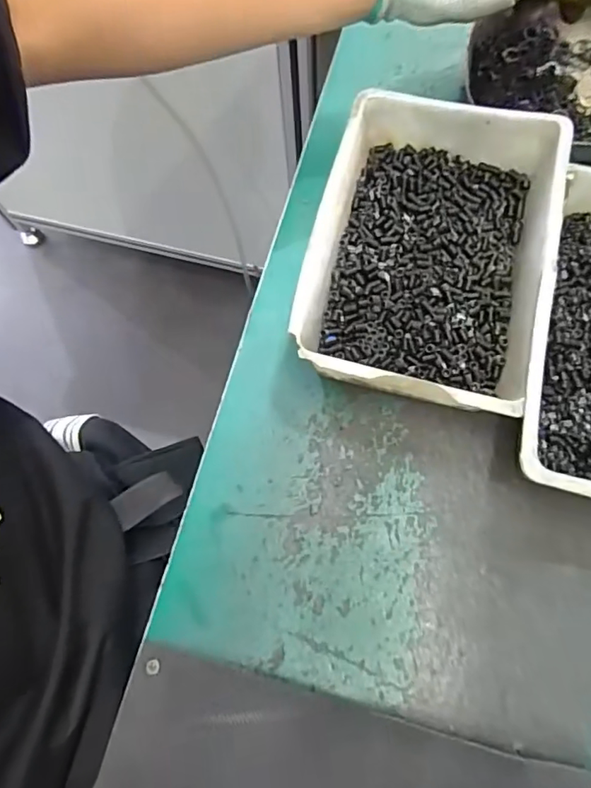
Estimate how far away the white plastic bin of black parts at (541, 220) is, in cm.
33.2
